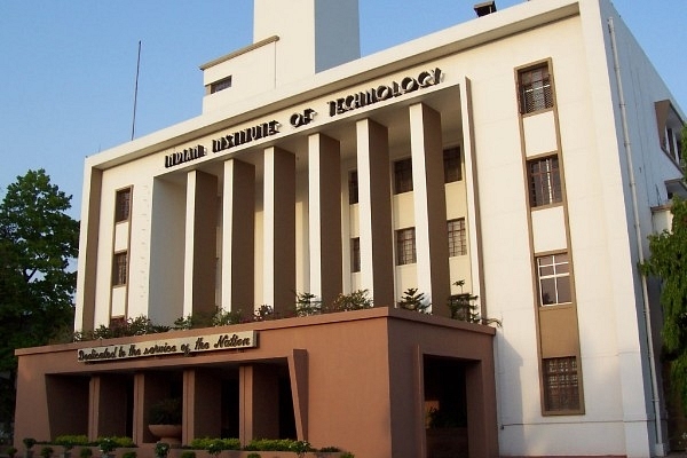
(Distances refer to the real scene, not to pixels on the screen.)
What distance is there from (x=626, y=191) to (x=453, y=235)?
7886 mm

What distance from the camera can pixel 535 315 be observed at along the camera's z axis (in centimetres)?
2250

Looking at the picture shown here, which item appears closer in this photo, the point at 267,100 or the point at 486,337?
the point at 486,337

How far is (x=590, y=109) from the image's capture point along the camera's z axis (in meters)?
22.6

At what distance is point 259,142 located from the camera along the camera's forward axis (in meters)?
29.9

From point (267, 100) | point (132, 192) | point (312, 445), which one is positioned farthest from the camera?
point (132, 192)

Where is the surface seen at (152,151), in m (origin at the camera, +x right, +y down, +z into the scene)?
(-8.40, -3.41, 34.16)

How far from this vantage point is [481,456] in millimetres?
21672

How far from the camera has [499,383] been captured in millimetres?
22688

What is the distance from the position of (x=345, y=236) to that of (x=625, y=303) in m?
12.9

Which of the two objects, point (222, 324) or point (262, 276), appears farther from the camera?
point (262, 276)

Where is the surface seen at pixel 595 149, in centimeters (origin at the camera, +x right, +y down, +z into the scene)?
(728, -229, 2234)

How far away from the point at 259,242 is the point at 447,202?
30.8ft

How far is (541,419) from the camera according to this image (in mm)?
21766

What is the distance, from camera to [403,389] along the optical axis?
763 inches

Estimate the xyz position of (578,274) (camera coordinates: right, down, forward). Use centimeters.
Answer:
(669, 129, 2205)

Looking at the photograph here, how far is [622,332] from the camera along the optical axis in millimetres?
20531

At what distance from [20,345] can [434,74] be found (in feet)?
77.8

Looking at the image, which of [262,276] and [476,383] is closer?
[476,383]

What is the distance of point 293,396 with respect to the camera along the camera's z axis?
20422 mm

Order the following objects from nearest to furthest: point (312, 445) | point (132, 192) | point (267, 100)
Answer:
1. point (312, 445)
2. point (267, 100)
3. point (132, 192)

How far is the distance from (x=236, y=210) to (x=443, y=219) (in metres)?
9.25

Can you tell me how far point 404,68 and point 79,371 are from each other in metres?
15.5
